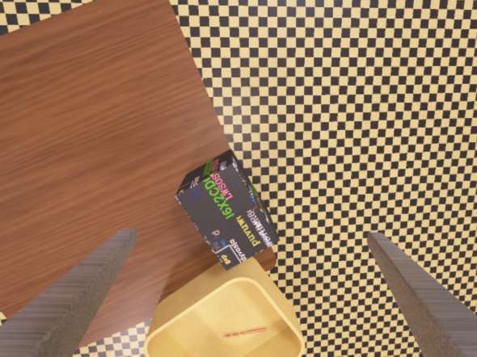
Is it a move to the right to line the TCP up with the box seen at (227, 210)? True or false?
False
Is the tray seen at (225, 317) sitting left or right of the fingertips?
Left
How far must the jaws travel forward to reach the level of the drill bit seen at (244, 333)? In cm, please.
13.7 centimeters
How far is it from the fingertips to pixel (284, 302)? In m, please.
0.234 meters
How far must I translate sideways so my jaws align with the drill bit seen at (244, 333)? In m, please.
Left 0.014 meters
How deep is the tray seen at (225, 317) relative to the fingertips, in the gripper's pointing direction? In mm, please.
140 millimeters
